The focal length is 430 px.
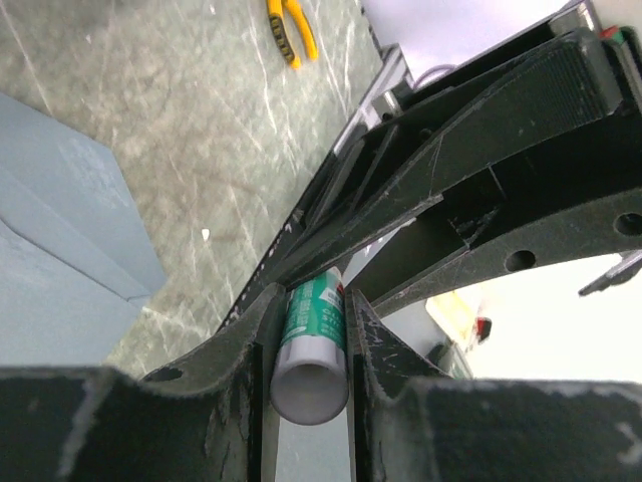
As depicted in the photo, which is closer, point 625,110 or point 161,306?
point 625,110

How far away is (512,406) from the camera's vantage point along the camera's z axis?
32 millimetres

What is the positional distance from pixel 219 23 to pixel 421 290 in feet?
1.274

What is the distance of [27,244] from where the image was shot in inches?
11.86

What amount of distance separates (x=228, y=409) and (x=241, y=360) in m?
0.015

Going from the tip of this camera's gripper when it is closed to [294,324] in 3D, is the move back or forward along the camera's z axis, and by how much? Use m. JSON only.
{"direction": "back", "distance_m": 0.026}

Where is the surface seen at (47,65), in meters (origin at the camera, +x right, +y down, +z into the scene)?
(-0.194, -0.125, 0.313)

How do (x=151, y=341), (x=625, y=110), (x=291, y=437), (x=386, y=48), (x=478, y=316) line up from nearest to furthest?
(x=625, y=110)
(x=151, y=341)
(x=291, y=437)
(x=386, y=48)
(x=478, y=316)

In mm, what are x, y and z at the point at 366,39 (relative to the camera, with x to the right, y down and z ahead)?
(69, -302, 648)

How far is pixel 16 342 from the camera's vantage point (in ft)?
0.973

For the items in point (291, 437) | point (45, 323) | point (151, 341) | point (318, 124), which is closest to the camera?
point (45, 323)

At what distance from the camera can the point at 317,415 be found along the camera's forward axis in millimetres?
108

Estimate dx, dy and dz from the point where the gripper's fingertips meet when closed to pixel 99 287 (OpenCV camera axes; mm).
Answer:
(-170, 18, 189)

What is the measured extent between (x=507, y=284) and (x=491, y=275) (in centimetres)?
140.0

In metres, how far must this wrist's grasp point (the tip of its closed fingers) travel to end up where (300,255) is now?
0.015

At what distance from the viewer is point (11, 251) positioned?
0.964ft

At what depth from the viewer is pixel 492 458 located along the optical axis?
0.030m

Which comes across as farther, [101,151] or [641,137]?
[101,151]

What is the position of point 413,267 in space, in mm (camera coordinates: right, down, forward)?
(34, 10, 157)

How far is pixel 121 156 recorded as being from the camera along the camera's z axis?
356 mm

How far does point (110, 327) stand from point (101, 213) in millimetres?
90

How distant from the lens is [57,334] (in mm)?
316

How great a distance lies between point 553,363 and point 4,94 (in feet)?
6.001

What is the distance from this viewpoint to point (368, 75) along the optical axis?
65.2 centimetres

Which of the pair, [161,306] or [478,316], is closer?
[161,306]

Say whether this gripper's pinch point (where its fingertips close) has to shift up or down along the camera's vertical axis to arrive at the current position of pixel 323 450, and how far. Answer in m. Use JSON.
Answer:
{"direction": "down", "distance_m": 0.254}

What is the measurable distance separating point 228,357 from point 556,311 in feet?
5.282
